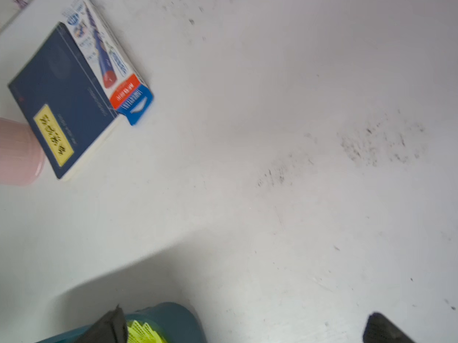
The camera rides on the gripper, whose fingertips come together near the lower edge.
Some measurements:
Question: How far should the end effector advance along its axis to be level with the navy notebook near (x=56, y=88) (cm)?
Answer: roughly 31.5 cm

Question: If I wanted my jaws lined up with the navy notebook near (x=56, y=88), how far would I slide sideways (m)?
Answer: 0.266 m to the left

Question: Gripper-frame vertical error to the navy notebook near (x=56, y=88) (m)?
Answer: 0.046 m up

